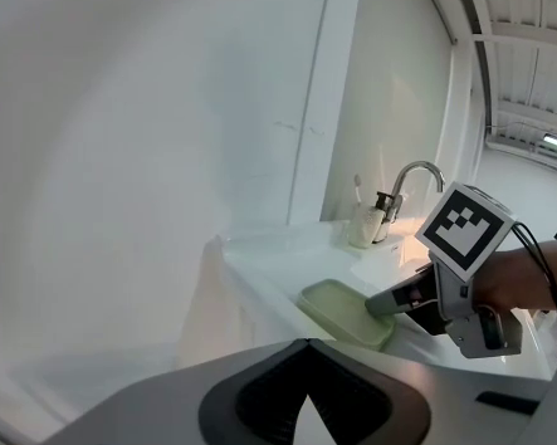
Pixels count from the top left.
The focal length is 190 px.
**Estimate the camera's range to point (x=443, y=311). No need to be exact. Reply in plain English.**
Its depth is about 12 centimetres.

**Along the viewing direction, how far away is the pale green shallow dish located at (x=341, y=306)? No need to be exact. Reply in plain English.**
The camera is 22 centimetres from the pale green shallow dish located at (x=341, y=306).

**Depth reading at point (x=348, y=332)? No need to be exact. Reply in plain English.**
The camera is 18 centimetres from point (x=348, y=332).

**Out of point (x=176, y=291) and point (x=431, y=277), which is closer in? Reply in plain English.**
point (x=431, y=277)

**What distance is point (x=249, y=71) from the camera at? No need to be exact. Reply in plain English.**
It's 27 centimetres away.

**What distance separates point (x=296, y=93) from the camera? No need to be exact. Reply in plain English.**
Point (x=296, y=93) sits about 32 centimetres away.

